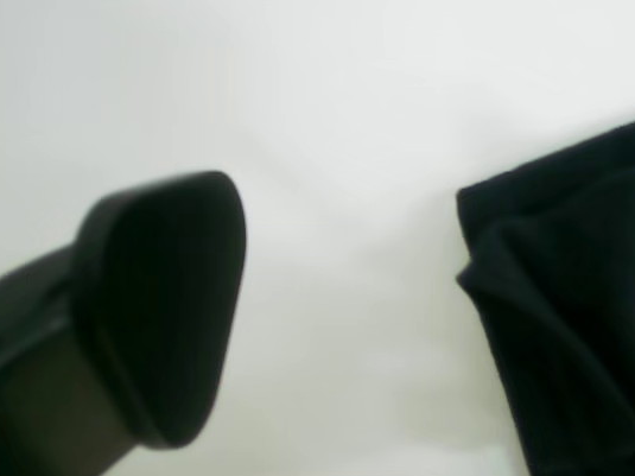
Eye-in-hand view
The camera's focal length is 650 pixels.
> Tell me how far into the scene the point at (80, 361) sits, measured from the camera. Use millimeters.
80 mm
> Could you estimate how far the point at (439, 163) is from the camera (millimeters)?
201 mm
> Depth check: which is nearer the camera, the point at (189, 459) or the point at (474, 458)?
the point at (474, 458)
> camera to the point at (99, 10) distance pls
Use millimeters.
275 mm
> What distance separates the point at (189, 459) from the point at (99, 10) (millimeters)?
173 mm
